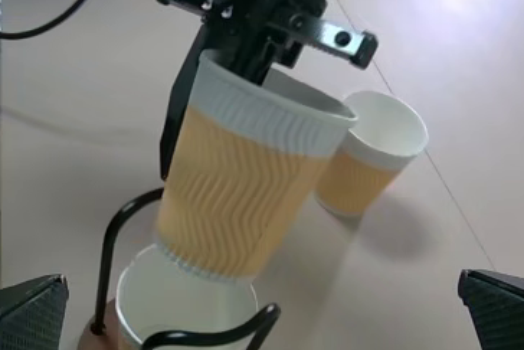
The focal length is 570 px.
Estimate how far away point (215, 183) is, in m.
0.23
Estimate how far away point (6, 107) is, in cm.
47.6
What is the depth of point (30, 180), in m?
0.43
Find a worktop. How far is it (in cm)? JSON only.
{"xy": [500, 179], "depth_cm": 55.6}
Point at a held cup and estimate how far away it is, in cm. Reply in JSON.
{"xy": [246, 169], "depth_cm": 22.3}
